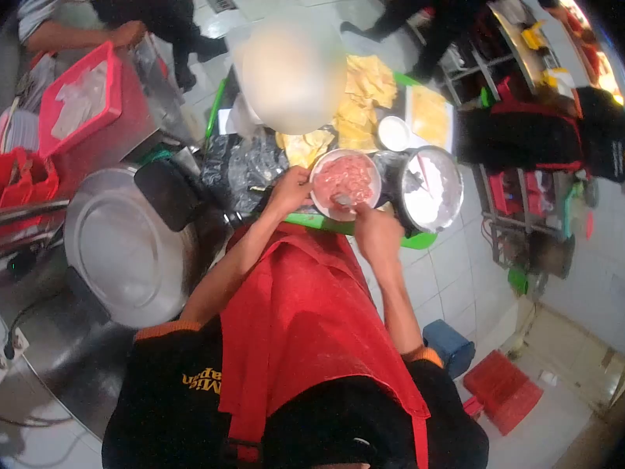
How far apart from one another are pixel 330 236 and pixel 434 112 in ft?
1.669

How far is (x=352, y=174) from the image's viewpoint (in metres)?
0.532

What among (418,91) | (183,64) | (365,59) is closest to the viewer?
(365,59)

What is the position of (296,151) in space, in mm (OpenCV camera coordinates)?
(-37, -195, 541)

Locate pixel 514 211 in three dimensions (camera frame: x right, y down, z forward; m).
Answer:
(1.619, -0.203, 1.396)

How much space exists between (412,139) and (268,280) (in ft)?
1.711

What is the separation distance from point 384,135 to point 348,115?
0.105 meters

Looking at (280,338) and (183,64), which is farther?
(183,64)

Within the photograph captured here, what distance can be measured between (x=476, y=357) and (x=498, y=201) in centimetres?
195.7

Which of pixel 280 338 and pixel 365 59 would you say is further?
pixel 365 59

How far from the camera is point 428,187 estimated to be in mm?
604

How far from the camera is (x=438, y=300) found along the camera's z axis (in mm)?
1838

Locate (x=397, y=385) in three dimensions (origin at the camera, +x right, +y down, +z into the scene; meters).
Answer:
(0.096, 0.162, 0.211)

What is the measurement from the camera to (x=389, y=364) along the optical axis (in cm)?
24.6

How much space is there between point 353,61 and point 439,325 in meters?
2.069

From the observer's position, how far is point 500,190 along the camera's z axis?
4.589 ft

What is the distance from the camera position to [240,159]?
53.8 centimetres

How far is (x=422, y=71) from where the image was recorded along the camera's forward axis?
1.353m

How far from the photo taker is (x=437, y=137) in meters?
0.606

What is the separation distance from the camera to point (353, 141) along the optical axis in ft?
1.895

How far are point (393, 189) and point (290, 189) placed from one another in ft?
0.984

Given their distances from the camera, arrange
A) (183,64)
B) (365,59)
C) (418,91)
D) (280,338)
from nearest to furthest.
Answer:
(280,338)
(365,59)
(418,91)
(183,64)
